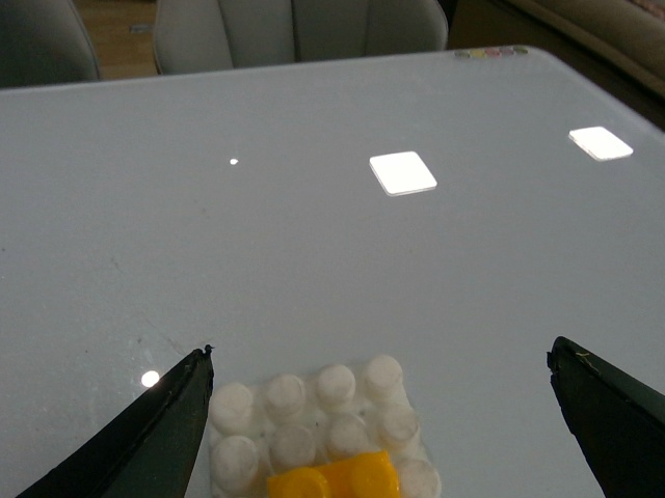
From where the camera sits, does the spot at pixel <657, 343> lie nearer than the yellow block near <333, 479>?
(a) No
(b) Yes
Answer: a
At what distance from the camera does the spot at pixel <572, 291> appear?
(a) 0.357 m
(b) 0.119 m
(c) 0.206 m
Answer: a
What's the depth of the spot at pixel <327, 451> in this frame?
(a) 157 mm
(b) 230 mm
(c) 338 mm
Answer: b
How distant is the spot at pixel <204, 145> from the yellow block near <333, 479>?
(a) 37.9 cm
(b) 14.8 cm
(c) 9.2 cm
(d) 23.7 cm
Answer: a
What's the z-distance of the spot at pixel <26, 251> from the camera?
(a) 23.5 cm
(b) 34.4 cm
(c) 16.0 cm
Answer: b
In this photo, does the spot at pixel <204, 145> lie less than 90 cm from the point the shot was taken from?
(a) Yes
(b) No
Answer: a
